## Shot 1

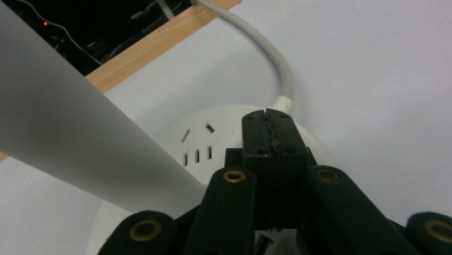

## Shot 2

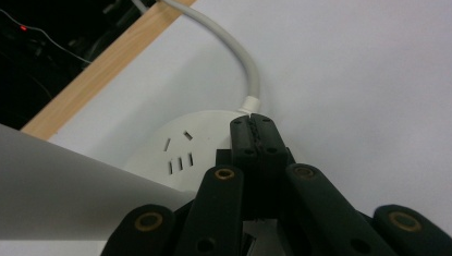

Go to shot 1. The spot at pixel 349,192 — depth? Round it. 6 centimetres.
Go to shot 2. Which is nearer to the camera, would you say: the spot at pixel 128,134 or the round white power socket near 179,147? The round white power socket near 179,147.
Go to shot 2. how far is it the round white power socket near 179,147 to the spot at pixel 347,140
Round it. 9 centimetres.
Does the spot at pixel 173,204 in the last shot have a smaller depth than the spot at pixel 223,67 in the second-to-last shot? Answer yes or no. Yes.
